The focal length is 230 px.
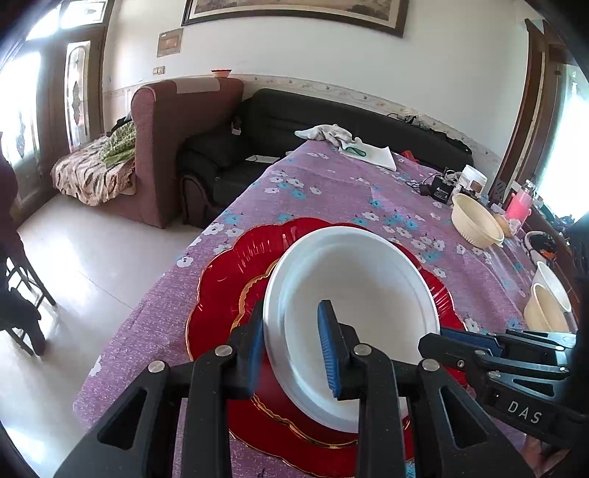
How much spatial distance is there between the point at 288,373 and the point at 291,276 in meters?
0.054

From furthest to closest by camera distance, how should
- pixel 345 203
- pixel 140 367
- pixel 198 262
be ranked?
pixel 345 203
pixel 198 262
pixel 140 367

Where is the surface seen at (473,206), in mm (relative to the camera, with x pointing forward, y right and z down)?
(392, 415, -94)

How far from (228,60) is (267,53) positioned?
0.360 m

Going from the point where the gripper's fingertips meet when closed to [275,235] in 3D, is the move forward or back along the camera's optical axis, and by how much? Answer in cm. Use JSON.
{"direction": "forward", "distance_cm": 6.0}

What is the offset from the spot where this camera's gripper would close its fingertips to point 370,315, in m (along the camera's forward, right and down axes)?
(0.031, 0.059, 0.017)

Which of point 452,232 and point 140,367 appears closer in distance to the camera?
point 140,367

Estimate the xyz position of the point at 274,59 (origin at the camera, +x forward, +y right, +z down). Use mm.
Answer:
(1344, -149, -1515)

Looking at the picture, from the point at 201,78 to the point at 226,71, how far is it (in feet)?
1.162

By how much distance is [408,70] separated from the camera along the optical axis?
3.812 feet

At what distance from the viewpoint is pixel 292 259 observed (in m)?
0.131

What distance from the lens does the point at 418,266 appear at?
0.189 m

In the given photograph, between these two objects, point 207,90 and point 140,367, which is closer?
point 140,367

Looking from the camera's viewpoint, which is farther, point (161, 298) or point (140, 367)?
point (161, 298)

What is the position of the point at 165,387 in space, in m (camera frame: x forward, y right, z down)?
(0.057, -0.043, 0.047)

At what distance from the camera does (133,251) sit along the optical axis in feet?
3.757

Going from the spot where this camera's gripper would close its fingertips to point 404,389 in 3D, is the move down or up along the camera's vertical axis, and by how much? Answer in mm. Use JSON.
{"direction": "down", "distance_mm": 17}

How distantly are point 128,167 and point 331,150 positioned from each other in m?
1.262

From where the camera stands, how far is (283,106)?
4.606 feet

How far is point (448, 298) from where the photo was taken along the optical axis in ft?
0.542

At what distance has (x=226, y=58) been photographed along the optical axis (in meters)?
1.370

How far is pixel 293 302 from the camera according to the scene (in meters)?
0.131

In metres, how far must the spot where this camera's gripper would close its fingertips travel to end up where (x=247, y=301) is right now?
0.038

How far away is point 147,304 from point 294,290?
0.127 m

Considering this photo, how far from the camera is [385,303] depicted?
163 mm

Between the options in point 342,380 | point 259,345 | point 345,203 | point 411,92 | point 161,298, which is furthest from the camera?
point 411,92

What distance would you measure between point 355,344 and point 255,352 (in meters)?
0.040
